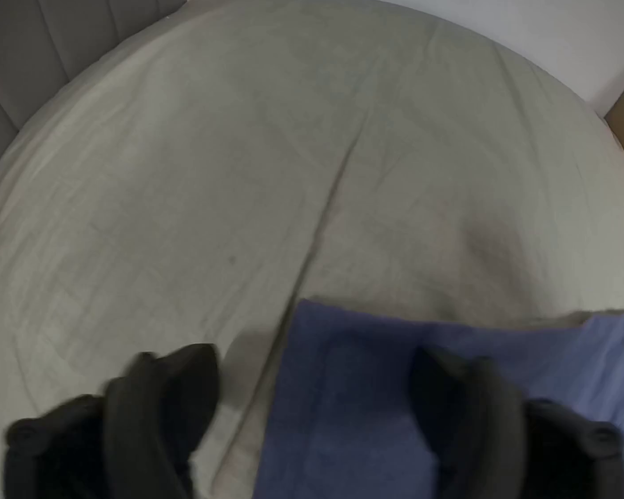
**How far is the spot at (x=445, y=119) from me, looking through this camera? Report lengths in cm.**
19.2 cm

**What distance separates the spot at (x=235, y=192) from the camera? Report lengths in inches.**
5.8 in

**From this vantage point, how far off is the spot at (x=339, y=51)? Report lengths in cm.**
23.6 cm

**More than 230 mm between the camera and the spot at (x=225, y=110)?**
nope

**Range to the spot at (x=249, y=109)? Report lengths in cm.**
18.1 cm

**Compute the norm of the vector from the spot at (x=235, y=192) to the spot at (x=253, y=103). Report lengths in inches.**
3.7 in

